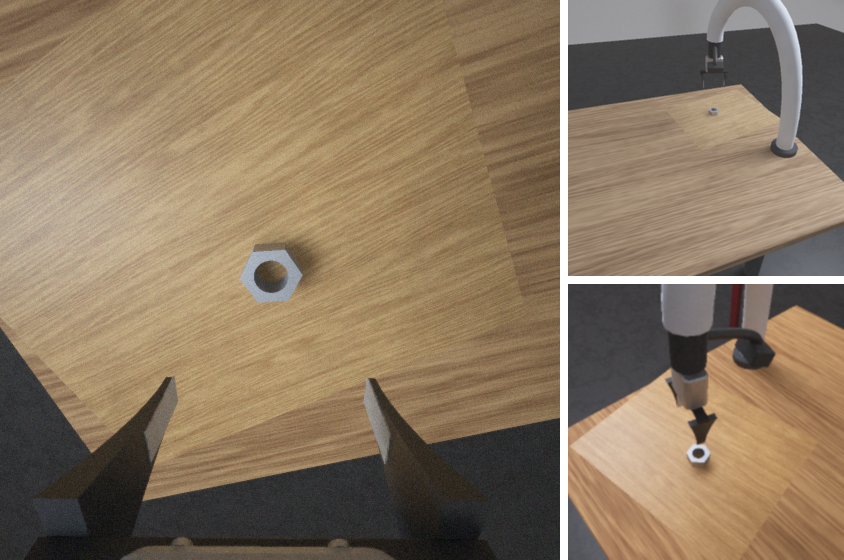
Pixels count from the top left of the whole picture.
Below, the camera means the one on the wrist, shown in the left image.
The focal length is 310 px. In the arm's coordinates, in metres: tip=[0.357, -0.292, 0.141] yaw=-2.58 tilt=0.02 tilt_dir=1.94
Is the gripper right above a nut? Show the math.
Nut: at (271, 288)
Where the gripper would land: (275, 295)
Gap right in the picture ≈ -0.004 m
Gap up in the picture ≈ 0.001 m
Picture right, in the arm's axes = (cos(yaw), sin(yaw)) = (cos(-2.58), sin(-2.58)) = (-0.846, -0.533)
Picture up, in the arm's axes = (-sin(yaw), cos(yaw)) = (0.533, -0.846)
Move = gap right × picture right + gap up × picture up = -0.004 × (-0.846, -0.533) + 0.001 × (0.533, -0.846) = (0.004, 0.001) m
Goal = tip + move = (0.357, -0.292) + (0.004, 0.001) = (0.361, -0.291) m
Distance to move = √(0.004² + 0.001²) = 0.004 m
Lined up (within 0.02 m)? 0.004 < 0.02, so yes
